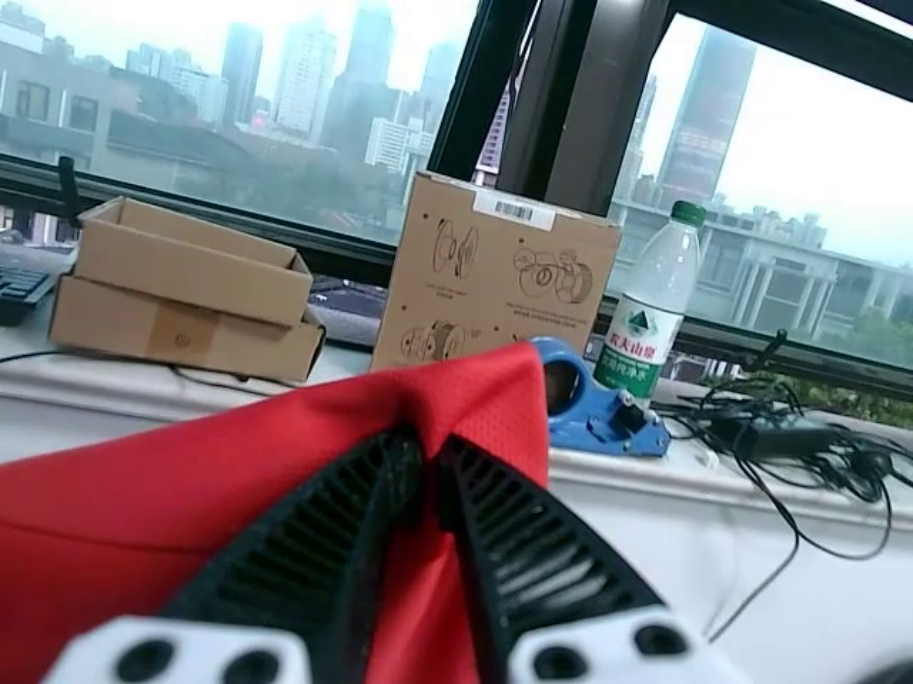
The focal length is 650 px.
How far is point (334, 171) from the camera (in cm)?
79.9
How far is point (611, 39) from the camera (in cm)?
58.8
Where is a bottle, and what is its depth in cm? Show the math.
Pixel: (648, 317)
Edge pixels: (625, 289), (683, 311)
Span in the image = sqrt((683 - 625)**2 + (311 - 289)**2) = 62 px
Actual span ~ 5.4 cm
Depth = focal length * actual span / span in the image = 650 * 5.4 / 62 = 56.6 cm
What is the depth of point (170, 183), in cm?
77.4
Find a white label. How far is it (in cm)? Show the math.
Pixel: (495, 205)
Edge pixels: (475, 199), (552, 220)
Span in the image = sqrt((552 - 475)**2 + (220 - 199)**2) = 80 px
Actual span ~ 6.4 cm
Depth = focal length * actual span / span in the image = 650 * 6.4 / 80 = 52.0 cm
